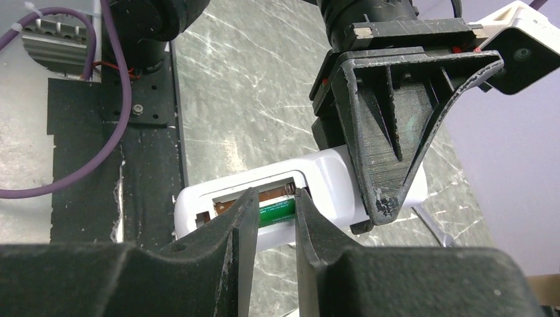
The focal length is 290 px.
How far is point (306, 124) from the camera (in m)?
0.48
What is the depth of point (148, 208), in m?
0.30
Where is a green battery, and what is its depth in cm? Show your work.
Location: (277, 209)
Endpoints: (273, 199), (278, 222)
Apparent span = √((278 - 273)² + (222 - 199)²) = 24 px
Actual span ≈ 1.2 cm
Distance = focal length · actual span / apparent span = 290 · 1.2 / 24 = 14.5 cm
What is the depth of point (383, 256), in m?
0.03
